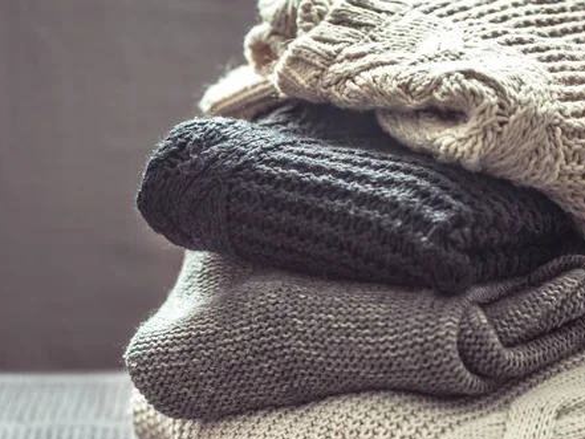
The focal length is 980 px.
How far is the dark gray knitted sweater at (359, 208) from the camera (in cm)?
60.1
